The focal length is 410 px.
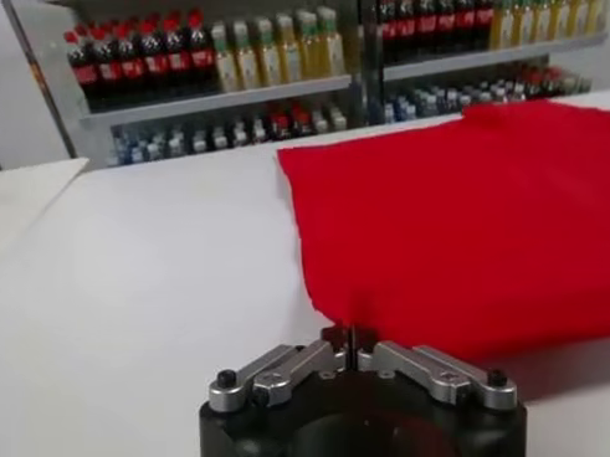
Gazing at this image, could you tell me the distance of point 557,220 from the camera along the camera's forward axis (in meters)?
0.35

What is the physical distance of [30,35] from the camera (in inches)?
46.16

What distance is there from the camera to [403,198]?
1.372 feet

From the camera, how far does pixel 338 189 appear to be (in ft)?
1.49

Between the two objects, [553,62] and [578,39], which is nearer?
[578,39]

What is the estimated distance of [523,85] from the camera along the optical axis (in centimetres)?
153.6

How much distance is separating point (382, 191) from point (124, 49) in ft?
3.85

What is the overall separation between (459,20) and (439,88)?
27.5 centimetres

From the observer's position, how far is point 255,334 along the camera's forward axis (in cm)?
30.5

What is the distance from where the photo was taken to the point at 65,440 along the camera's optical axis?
0.824 feet

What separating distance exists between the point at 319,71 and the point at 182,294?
3.965 feet

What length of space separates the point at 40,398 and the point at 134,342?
0.218 feet

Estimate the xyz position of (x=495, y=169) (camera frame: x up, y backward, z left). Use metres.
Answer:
(0.066, -0.448, -0.213)

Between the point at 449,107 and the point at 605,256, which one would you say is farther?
the point at 449,107

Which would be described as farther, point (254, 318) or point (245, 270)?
point (245, 270)

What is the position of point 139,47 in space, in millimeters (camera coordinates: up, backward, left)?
(560, -1297, 511)

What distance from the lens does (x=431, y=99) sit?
1.49m

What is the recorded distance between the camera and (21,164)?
1.98 meters

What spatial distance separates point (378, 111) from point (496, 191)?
1022 mm

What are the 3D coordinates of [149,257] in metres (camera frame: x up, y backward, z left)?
(-0.029, -0.417, 0.155)

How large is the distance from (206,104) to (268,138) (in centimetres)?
24.2

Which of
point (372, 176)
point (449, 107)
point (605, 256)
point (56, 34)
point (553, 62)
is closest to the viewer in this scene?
point (605, 256)

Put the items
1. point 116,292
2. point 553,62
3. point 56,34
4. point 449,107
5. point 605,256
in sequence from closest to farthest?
point 605,256 → point 116,292 → point 56,34 → point 449,107 → point 553,62
